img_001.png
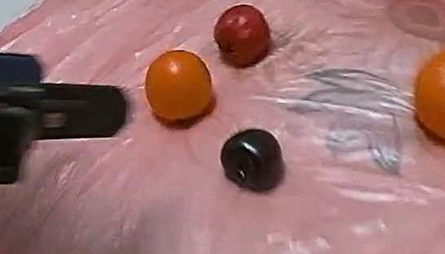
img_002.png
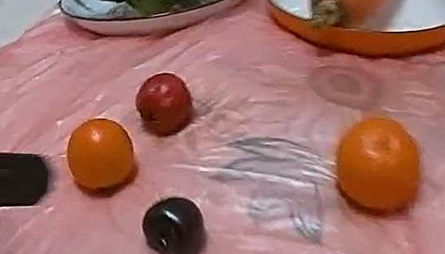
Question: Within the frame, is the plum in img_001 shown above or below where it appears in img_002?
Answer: Above

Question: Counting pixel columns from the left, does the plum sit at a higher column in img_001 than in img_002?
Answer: Yes

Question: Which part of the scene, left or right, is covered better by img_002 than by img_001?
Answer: Right

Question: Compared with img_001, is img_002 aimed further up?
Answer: Yes

